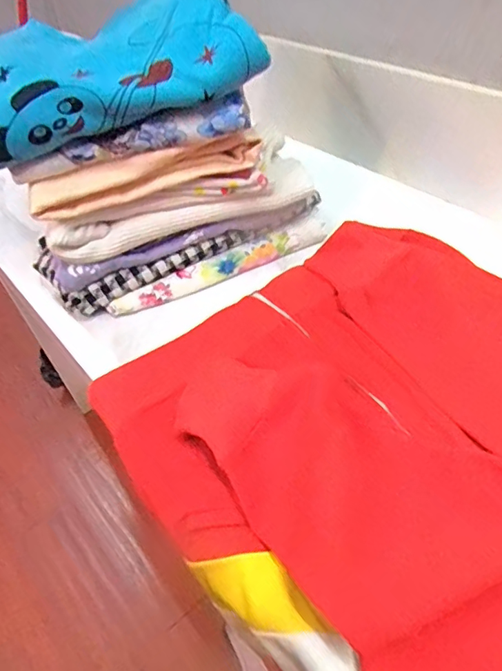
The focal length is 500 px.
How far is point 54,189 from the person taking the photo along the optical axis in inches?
18.86

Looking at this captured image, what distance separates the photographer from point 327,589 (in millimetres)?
321

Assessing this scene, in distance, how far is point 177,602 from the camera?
1035mm

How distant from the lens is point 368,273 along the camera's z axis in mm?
519

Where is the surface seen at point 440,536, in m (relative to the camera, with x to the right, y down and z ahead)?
(0.127, 0.135, 0.329)

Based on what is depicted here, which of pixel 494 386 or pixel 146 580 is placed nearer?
pixel 494 386

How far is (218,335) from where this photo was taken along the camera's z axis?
497 millimetres

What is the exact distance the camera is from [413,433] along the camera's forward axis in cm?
39.6

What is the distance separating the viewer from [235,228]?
0.561 metres

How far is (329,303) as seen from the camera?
1.636 ft

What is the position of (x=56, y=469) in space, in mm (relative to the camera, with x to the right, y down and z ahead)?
(-475, 329, 1244)

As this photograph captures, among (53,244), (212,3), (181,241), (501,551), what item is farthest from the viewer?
(181,241)

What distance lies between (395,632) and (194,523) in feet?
0.526

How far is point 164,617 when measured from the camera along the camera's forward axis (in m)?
1.026

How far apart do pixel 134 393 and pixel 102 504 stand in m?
0.852

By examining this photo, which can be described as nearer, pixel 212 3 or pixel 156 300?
pixel 212 3

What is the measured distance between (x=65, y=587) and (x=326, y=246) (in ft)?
3.125

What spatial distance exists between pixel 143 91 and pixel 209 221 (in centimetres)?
15.0

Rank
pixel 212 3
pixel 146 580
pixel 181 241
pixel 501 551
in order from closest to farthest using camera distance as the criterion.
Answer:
1. pixel 501 551
2. pixel 212 3
3. pixel 181 241
4. pixel 146 580

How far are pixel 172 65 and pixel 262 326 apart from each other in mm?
241

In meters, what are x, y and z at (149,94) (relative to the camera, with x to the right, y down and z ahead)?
(-0.085, -0.204, 0.426)

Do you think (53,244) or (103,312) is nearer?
(53,244)

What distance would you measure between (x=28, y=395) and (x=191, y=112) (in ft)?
3.615
